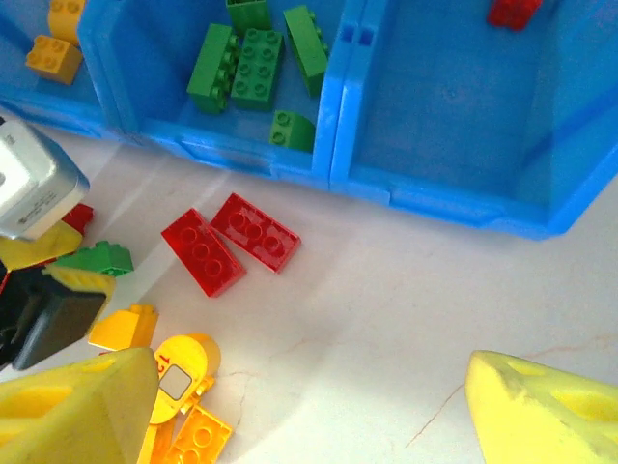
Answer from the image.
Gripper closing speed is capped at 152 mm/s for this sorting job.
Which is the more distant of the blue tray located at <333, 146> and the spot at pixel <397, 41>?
the spot at pixel <397, 41>
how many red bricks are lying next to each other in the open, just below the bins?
Two red bricks
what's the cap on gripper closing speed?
The gripper closing speed is capped at 152 mm/s.
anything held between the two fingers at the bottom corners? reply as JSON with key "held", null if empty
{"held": null}
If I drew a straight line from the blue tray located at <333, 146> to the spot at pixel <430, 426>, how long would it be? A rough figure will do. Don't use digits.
two hundred eight millimetres
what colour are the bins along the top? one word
Blue
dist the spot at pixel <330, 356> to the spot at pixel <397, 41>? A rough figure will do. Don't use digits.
two hundred sixty-nine millimetres
